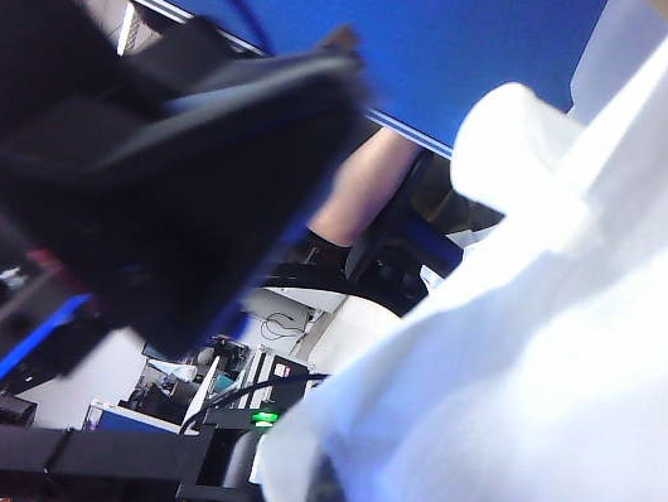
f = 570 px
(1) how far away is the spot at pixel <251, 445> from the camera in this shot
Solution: 14.6 inches.
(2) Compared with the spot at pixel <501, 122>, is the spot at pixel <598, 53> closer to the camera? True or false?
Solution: False.
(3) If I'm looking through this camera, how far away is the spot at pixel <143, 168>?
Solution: 4.6 inches.
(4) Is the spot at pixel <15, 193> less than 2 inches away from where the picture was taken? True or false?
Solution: False.
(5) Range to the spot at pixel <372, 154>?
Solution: 29.1 inches.
